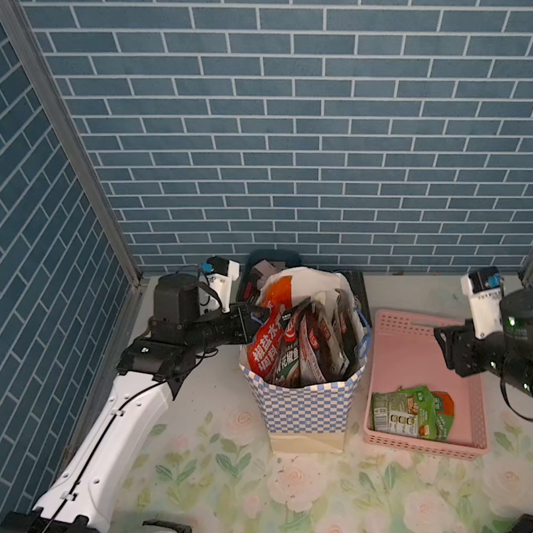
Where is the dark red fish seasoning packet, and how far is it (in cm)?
(348, 332), 79.8 cm
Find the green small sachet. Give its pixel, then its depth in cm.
(421, 411), 90.7 cm
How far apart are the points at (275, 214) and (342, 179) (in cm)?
20.6
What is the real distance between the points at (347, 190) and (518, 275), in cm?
61.9
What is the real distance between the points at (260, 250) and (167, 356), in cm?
71.7
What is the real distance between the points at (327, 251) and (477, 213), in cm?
42.7
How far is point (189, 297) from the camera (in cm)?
58.4
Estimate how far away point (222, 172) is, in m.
1.022
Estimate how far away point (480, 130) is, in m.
0.942
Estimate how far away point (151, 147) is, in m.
0.967
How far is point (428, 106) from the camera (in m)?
0.900
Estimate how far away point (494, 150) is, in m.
0.982
